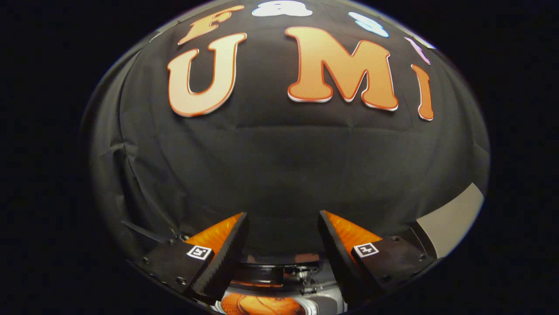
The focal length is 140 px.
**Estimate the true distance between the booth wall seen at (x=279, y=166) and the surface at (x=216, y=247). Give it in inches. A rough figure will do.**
14

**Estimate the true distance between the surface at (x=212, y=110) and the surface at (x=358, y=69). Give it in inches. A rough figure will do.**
18

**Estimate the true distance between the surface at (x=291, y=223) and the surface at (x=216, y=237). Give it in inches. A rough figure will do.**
20

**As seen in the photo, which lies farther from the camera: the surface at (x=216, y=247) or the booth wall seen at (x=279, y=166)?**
booth wall seen at (x=279, y=166)

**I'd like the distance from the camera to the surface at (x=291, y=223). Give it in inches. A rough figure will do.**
21

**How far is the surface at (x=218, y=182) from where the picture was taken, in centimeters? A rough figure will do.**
46

